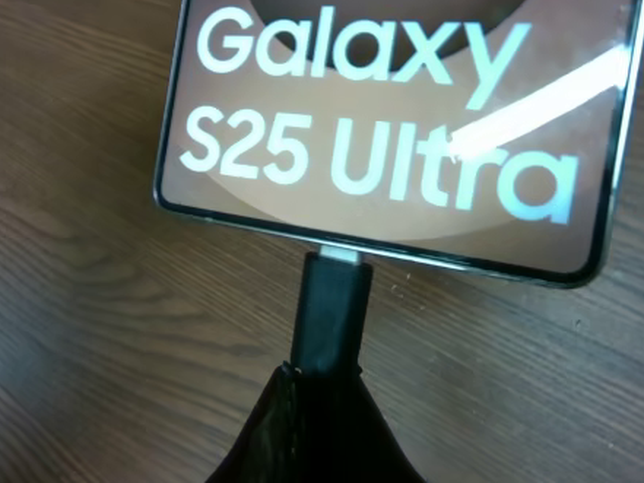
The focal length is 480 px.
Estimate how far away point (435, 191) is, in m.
0.073
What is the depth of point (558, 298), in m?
0.256
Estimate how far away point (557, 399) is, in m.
0.242
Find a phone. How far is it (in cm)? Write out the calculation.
Position in the image: (402, 89)
Edges: (175, 49), (629, 126)
Size in the image = sqrt((629 - 175)**2 + (126 - 49)**2) = 460 px
Real size ~ 7.8 cm
Depth = focal length * real size / size in the image = 480 * 7.8 / 460 = 8.1 cm
